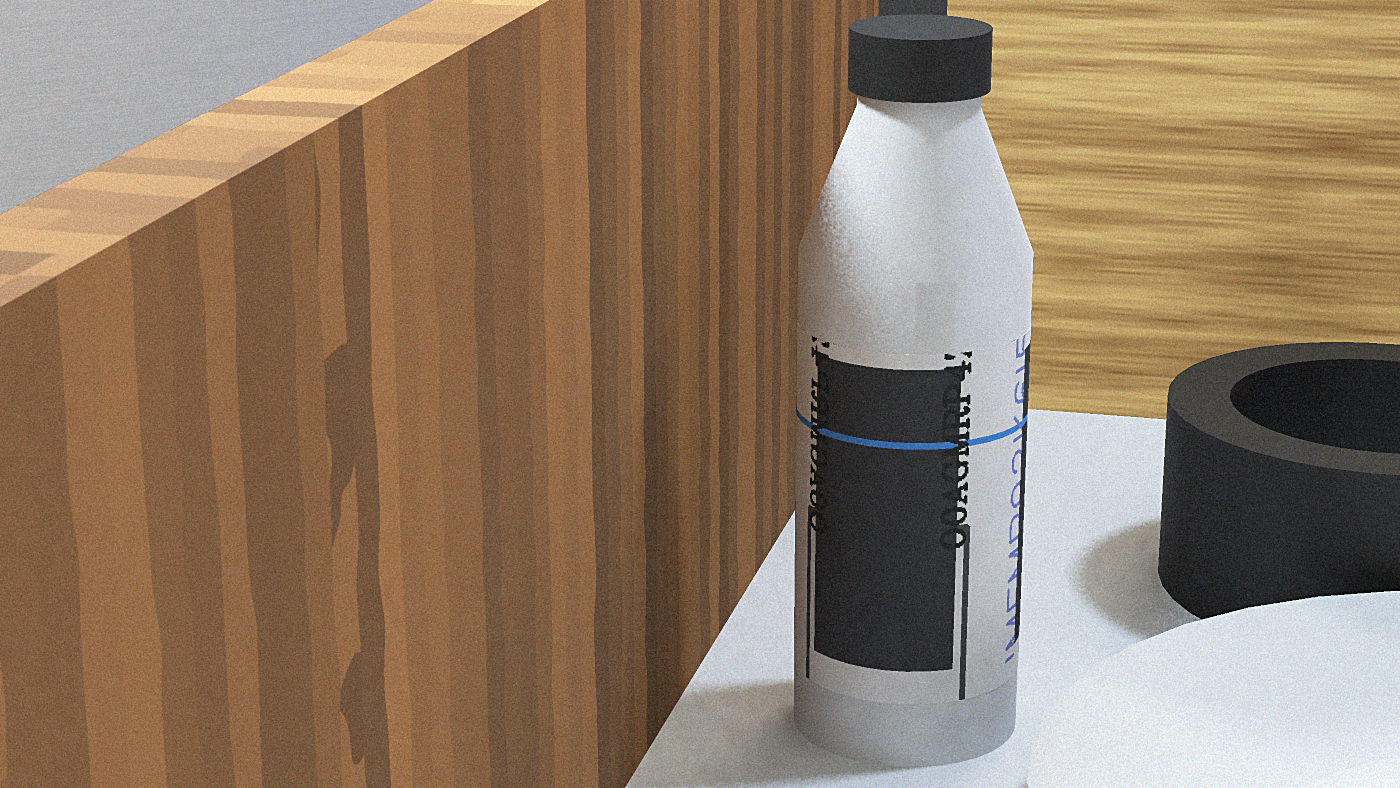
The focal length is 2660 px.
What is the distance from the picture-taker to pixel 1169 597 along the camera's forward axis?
672 millimetres

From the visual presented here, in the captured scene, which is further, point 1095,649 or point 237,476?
point 1095,649

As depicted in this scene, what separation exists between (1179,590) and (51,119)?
2679 millimetres

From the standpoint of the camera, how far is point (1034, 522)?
72.3 centimetres

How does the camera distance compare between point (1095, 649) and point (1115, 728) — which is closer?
point (1115, 728)

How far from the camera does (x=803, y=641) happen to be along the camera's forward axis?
0.589 metres

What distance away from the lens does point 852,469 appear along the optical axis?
1.849ft

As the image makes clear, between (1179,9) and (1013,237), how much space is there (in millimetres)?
516

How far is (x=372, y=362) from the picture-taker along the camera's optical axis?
0.402 m

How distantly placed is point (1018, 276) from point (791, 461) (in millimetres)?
176

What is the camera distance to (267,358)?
36.3cm

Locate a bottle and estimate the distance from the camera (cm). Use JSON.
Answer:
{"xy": [912, 412], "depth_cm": 55.5}

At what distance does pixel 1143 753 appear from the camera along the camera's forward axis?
1.814 ft

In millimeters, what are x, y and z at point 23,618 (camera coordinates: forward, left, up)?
(300, 76, -25)

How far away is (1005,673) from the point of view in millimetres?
585

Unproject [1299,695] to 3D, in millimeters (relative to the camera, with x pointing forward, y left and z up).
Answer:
(586, -132, -66)

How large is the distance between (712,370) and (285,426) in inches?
10.21

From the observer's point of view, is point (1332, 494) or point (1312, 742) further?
point (1332, 494)
